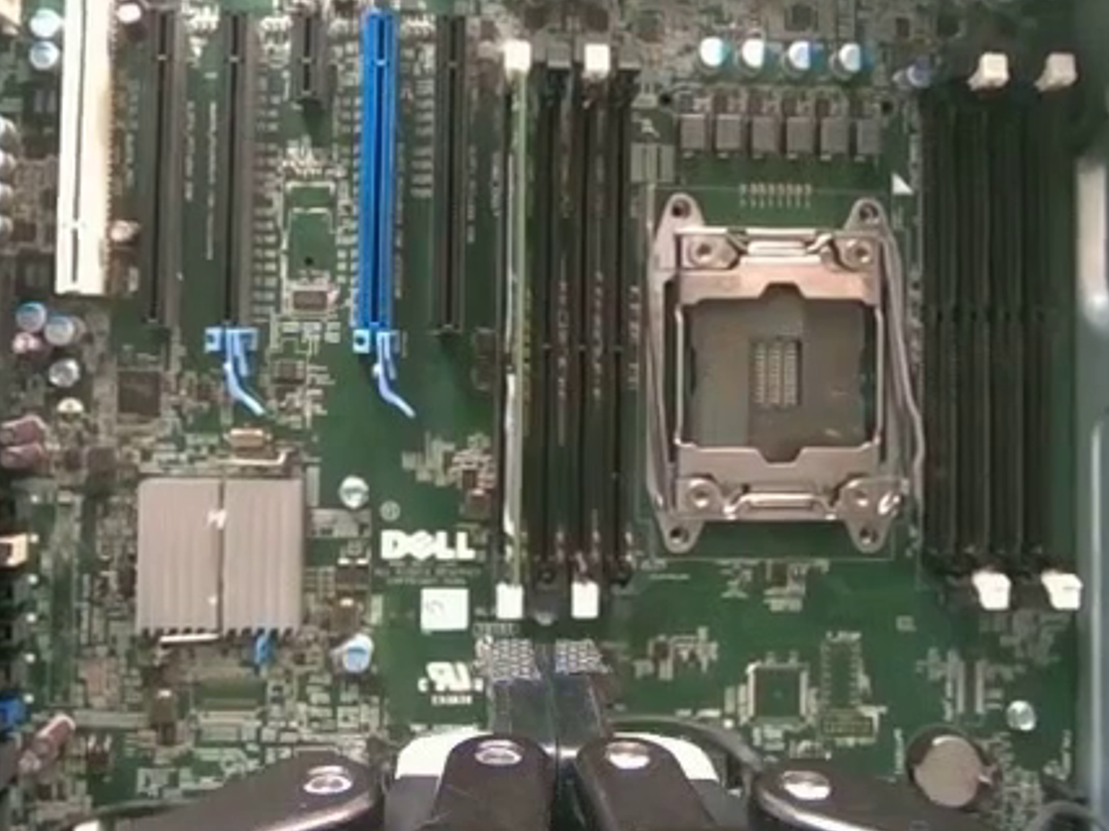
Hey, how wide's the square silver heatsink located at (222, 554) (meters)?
roughly 0.045 meters
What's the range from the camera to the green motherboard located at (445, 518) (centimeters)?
roughly 29.4 centimeters
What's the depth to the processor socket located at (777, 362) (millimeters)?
roughly 298 millimeters
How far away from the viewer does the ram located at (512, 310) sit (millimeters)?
roughly 286 millimeters
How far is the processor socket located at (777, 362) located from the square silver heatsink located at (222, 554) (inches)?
roughly 6.6 inches
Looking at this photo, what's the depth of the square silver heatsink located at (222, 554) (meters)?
roughly 0.282 meters
